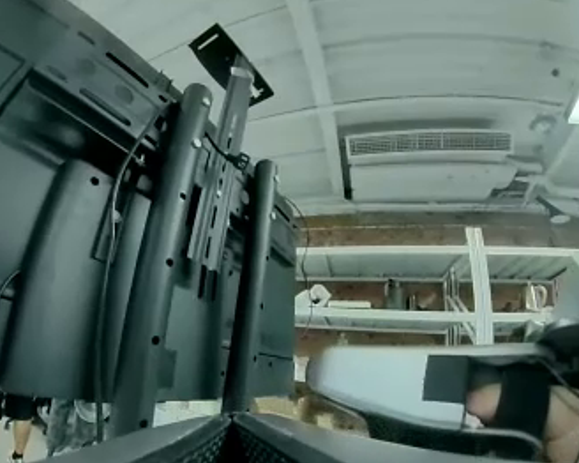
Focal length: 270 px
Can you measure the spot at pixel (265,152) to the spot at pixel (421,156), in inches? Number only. 50.8
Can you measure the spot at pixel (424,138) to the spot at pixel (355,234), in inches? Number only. 41.1
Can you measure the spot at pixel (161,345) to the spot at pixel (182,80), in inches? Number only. 81.0
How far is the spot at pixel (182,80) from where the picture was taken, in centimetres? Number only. 177.4
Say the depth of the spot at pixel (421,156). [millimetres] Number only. 2082
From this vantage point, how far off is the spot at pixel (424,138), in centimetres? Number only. 198.2
